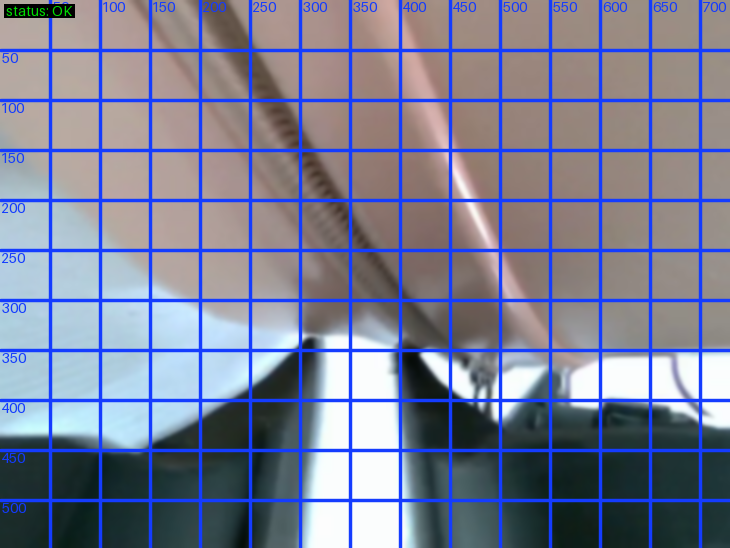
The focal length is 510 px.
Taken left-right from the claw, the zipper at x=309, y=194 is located 0.6 cm left.
